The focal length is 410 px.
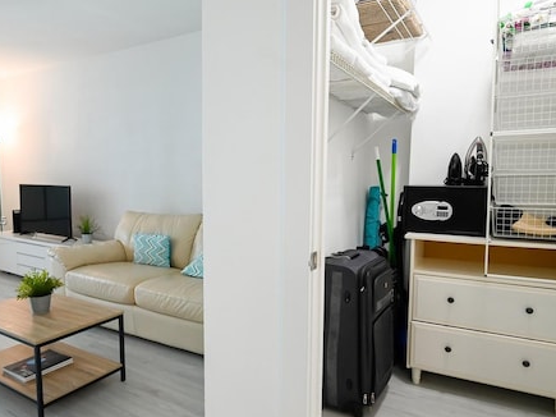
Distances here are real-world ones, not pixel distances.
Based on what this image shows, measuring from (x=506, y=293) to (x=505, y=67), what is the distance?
112 centimetres

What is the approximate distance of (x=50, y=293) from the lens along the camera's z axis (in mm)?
2166

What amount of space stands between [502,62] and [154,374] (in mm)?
2508

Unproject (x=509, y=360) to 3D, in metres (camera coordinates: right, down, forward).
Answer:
(1.14, 0.75, 2.06)

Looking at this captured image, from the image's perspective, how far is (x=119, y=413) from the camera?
1.90 m

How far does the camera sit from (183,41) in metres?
3.78

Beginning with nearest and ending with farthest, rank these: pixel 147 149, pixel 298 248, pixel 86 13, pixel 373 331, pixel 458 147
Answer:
pixel 298 248 → pixel 373 331 → pixel 458 147 → pixel 86 13 → pixel 147 149

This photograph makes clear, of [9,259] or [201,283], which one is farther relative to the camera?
[9,259]

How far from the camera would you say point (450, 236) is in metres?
2.20

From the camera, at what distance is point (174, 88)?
12.6ft

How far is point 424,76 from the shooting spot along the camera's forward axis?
2.58 metres

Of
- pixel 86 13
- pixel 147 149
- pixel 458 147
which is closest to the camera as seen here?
pixel 458 147

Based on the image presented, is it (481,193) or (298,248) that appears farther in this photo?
(481,193)

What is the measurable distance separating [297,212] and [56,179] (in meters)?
4.53

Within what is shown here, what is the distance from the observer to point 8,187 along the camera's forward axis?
538 cm

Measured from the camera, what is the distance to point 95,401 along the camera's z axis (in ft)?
6.58

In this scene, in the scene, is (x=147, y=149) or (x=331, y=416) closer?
(x=331, y=416)

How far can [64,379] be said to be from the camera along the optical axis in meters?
2.02

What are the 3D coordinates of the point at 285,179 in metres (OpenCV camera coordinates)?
(0.02, -0.09, 1.23)

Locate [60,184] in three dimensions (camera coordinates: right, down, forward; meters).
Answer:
(-2.64, -0.29, 4.77)

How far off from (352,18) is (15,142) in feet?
16.8

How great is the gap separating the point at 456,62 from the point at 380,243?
46.6 inches

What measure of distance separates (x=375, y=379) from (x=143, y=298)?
1586 millimetres
